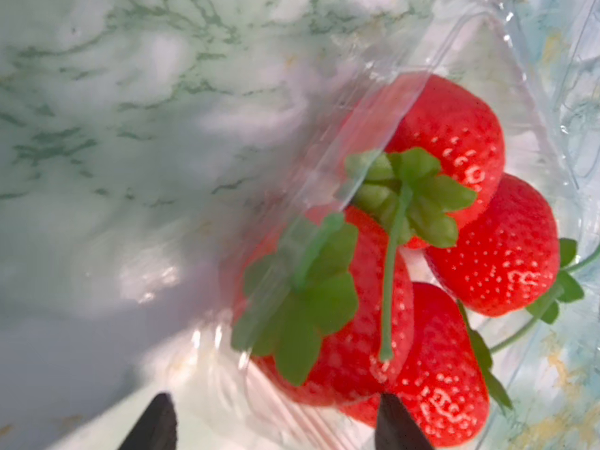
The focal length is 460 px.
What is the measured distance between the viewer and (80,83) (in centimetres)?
8.0

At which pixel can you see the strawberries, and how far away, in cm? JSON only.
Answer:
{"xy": [440, 271], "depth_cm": 13.6}

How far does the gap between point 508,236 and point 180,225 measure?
8.5cm

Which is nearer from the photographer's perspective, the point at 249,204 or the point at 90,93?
the point at 90,93

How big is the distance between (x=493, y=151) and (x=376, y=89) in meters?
0.033

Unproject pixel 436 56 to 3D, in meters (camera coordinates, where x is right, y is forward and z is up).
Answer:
(0.041, 0.139, 0.049)

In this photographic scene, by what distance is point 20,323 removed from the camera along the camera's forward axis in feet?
0.283

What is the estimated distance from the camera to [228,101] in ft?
0.327

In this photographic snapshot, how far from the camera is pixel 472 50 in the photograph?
5.87 inches

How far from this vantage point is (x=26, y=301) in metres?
0.086

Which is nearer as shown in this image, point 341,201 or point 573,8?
point 341,201

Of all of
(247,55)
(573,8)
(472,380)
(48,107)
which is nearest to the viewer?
(48,107)

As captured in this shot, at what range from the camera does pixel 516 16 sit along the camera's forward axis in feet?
0.523

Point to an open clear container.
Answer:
[596, 58]

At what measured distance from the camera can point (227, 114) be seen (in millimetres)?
101

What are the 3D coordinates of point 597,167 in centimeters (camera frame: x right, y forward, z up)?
(14.0, 22.9, 2.7)

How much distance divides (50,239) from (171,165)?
0.027m

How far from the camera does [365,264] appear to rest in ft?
0.348
